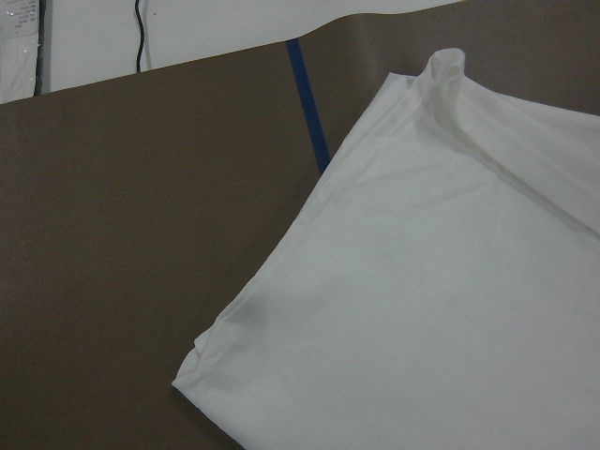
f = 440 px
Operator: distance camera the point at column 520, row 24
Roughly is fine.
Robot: 0.35 m or so.
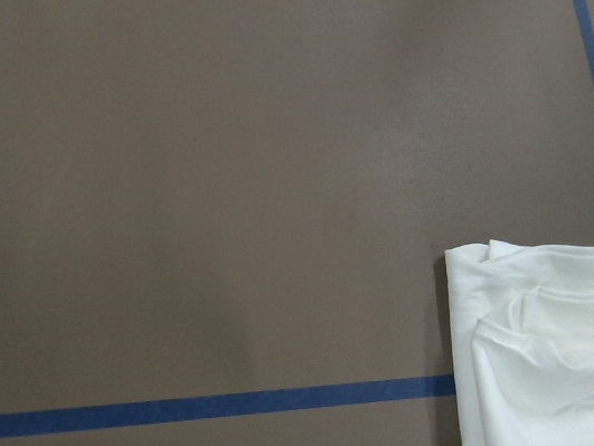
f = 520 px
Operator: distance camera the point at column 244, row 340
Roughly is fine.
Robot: 0.25 m or so.
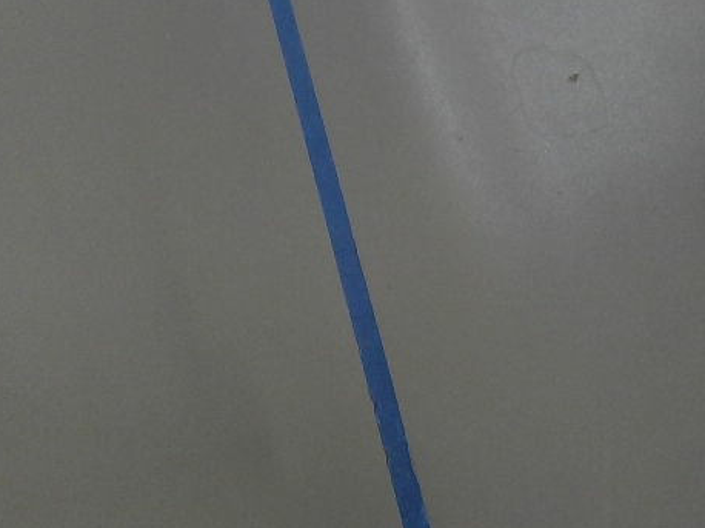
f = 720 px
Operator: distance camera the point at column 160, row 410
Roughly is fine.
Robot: 0.30 m or so.
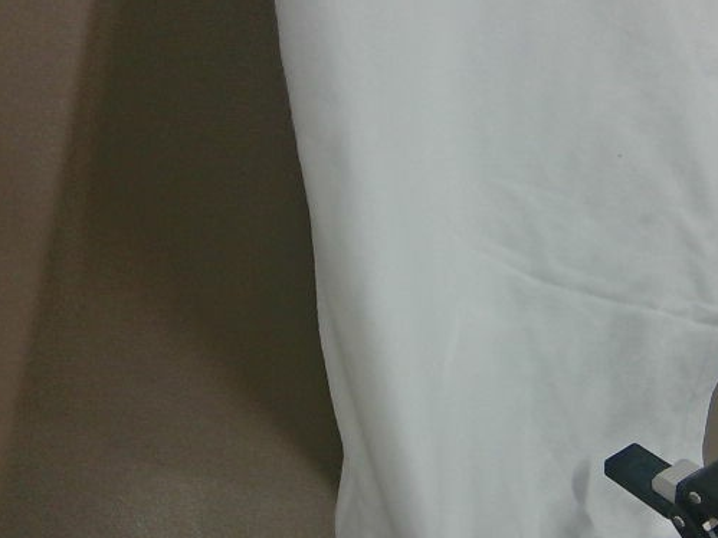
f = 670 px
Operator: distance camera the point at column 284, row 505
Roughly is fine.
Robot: 0.24 m or so.
